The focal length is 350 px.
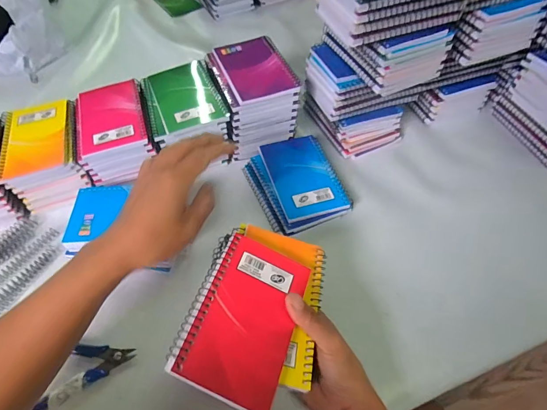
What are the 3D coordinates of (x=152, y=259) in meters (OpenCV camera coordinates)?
(-0.098, 0.044, 0.275)

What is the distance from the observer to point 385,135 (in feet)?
1.704

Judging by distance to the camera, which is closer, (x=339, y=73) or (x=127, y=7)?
(x=339, y=73)

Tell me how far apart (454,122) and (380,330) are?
344mm

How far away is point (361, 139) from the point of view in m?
0.508

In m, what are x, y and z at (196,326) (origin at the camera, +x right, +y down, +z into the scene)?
(-0.061, 0.095, 0.269)

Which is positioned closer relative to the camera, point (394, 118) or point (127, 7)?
point (394, 118)

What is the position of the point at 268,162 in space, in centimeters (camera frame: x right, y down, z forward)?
(-0.8, -5.9, 48.7)

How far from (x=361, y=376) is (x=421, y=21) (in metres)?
0.351

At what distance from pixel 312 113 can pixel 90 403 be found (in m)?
0.475

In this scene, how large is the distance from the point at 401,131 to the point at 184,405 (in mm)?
453

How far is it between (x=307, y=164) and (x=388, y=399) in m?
0.285

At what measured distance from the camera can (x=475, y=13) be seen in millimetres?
409

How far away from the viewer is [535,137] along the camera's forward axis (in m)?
0.501

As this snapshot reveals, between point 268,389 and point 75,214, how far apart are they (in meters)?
0.311

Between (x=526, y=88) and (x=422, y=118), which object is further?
(x=422, y=118)

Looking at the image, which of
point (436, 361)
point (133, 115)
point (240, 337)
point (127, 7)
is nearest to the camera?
point (240, 337)

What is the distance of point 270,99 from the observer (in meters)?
0.450

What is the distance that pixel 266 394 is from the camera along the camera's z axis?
0.869 ft

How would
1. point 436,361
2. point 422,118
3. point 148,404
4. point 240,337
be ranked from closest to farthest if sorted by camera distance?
point 240,337
point 148,404
point 436,361
point 422,118

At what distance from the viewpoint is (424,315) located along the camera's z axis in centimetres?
38.8

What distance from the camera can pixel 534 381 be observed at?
887mm

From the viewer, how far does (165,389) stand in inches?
12.95
